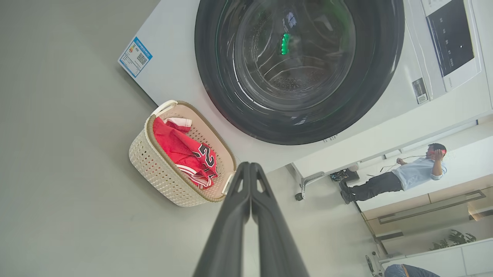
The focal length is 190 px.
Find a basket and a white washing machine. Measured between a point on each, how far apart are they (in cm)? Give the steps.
Basket: pixel (201, 132), depth ≈ 62.5 cm
White washing machine: pixel (375, 62), depth ≈ 44.7 cm
Offset in the image plane ≈ 48.9 cm
Depth offset = 62.5 - 44.7 = 17.8 cm
Total distance = √(offset in the image plane² + depth offset²) = √(48.9² + 17.8²) = 52.0 cm
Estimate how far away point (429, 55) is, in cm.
43.1
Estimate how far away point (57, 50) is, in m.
0.41
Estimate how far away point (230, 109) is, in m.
0.55
